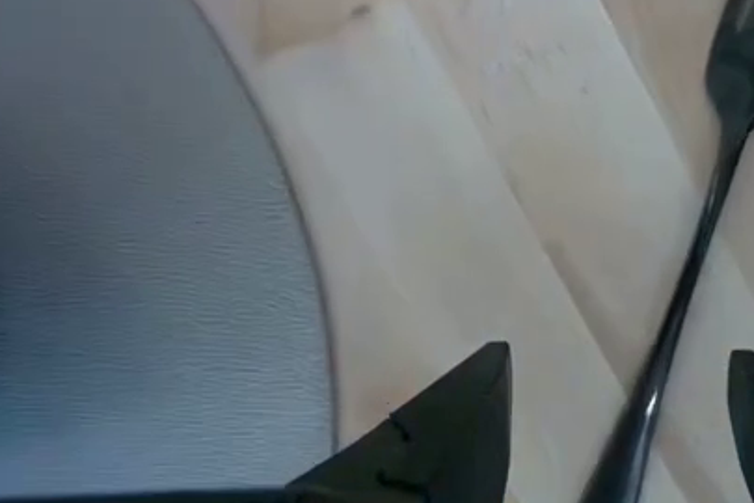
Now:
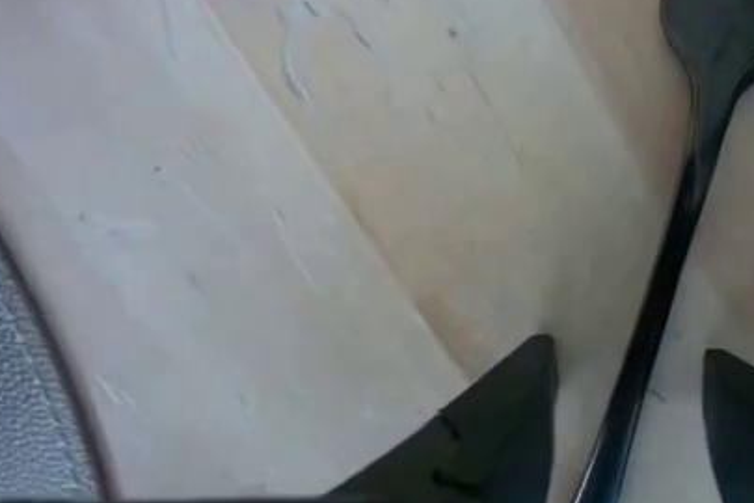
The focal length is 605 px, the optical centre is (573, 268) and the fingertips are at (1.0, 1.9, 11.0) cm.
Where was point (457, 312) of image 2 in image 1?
[569, 252]
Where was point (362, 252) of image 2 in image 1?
[514, 215]
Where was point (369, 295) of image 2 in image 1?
[518, 240]
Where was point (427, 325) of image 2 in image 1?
[550, 260]
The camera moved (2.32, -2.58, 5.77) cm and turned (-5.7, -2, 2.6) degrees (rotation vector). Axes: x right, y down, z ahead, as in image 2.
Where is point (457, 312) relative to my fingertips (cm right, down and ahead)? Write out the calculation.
Same point in image 1: (569, 252)
Lens distortion: small
Without the rotation = (569, 252) rotated by (5.7, 2, -2.6) degrees = (588, 191)
Disparity in x = 588 - 457 = 131 px
Pixels from centre = 588 - 573 = 15 px
Depth = (focal length · move right - pixels from centre · move ahead) / disparity = (605 · 2.32 - 15 · 5.77) / 131 = (1403.6 - 86.55) / 131 = 1317.05 / 131 = 10.1 cm
Right of the camera = (x - centre x) · depth / focal length = (457 - 573) · 10.1 / 605 = -1.9 cm
Down from the camera = (y - centre y) · depth / focal length = (312 - 268) · 10.1 / 605 = 0.7 cm
Offset = (right, down, depth) - fingertips = (-1.9, 0.7, 10.1) - (1.0, 1.9, 11.0) = (-2.9, -1.2, -0.9) cm
Would closing now pinch that exact spot? maybe
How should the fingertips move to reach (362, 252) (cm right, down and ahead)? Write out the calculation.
Same point in image 1: (514, 215)
Lens distortion: small
Without the rotation = (514, 215) rotated by (5.7, 2, -2.6) degrees = (531, 156)
Disparity in x = 531 - 362 = 169 px
Pixels from centre = 531 - 573 = -42 px
Depth = (focal length · move right - pixels from centre · move ahead) / disparity = (605 · 2.32 - (-42) · 5.77) / 169 = (1403.6 - (-242.34)) / 169 = 1645.94 / 169 = 9.7 cm
Right of the camera = (x - centre x) · depth / focal length = (362 - 573) · 9.7 / 605 = -3.4 cm
Down from the camera = (y - centre y) · depth / focal length = (252 - 268) · 9.7 / 605 = -0.3 cm
Offset = (right, down, depth) - fingertips = (-3.4, -0.3, 9.7) - (1.0, 1.9, 11.0) = (-4.4, -2.2, -1.3) cm
Would closing now pinch that exact spot? no
